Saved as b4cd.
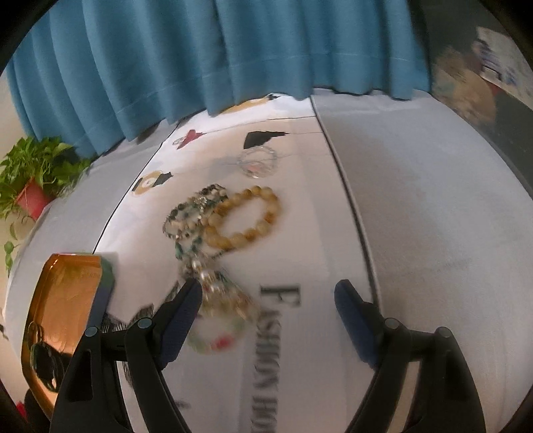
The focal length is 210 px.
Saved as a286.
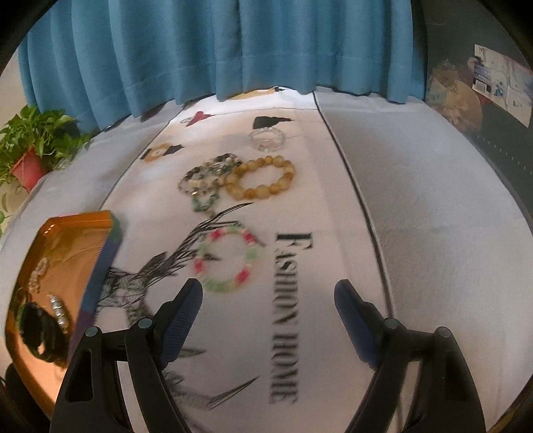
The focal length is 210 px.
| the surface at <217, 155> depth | 25.3 centimetres |
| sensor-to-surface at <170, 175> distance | 23.6 centimetres |
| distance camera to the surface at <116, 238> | 16.6 centimetres |
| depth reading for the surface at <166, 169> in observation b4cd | 29.4 centimetres |
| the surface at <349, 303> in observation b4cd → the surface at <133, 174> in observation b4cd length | 39.7 centimetres |
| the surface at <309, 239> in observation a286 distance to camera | 15.9 centimetres |
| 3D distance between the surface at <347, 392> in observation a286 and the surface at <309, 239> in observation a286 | 11.6 centimetres |
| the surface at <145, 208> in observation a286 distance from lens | 20.1 centimetres |
